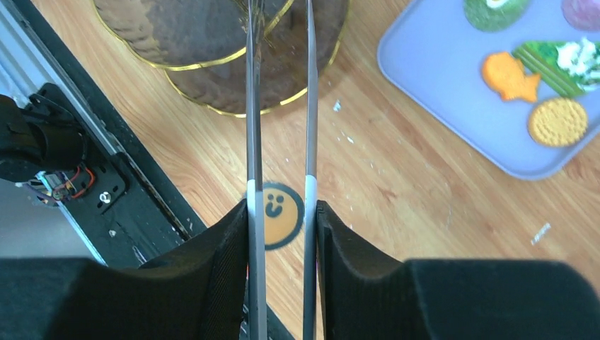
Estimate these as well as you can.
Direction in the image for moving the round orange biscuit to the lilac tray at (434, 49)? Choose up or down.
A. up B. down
A
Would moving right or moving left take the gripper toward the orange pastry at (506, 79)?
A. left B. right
B
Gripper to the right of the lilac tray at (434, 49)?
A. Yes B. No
B
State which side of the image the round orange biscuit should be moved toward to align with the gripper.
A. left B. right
A
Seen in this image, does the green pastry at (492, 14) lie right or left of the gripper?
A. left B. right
B
